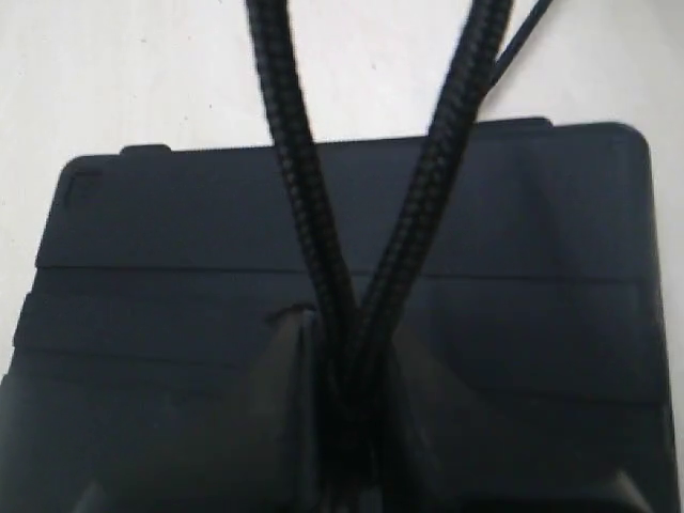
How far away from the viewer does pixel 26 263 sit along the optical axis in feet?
1.156

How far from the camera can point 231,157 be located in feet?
0.755

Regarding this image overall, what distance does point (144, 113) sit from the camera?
0.357 metres

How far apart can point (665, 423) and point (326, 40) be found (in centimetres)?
26.0

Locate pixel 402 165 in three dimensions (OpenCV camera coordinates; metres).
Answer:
(0.024, -0.026, 0.203)

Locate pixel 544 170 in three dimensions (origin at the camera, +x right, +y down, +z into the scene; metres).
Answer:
(0.072, -0.022, 0.187)

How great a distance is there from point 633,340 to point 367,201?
0.099 meters

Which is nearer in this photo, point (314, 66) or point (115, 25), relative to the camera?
point (314, 66)

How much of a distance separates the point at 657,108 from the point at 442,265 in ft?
0.438

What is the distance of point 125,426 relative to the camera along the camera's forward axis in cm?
20.6

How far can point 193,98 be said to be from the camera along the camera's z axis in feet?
1.129

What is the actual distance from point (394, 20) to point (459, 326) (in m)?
0.199

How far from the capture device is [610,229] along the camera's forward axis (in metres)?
0.174

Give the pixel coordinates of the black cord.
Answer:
(294, 160)

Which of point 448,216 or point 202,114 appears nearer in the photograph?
point 448,216

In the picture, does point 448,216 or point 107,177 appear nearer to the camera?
point 448,216

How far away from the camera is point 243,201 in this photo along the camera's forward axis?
220mm

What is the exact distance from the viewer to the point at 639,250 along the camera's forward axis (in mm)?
169
